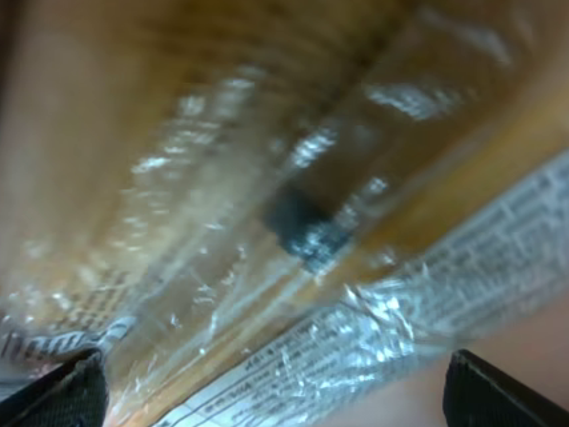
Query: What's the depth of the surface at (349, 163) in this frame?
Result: It's 0.084 meters away.
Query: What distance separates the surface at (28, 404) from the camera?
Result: It's roughly 0.067 meters from the lens.
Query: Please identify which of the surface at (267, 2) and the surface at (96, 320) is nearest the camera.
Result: the surface at (267, 2)
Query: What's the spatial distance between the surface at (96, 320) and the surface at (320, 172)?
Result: approx 0.062 meters
